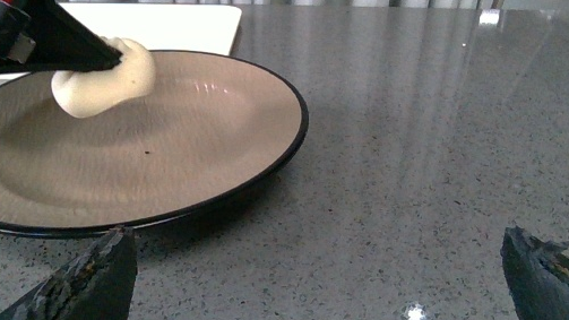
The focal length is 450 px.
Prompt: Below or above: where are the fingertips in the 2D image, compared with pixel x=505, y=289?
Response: Above

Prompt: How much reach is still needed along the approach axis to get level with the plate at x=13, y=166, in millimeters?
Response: 142 mm

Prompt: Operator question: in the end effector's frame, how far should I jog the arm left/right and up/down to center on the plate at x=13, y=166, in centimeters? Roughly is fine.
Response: Left: 16 cm / down: 8 cm

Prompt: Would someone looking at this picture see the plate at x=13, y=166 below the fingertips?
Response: No

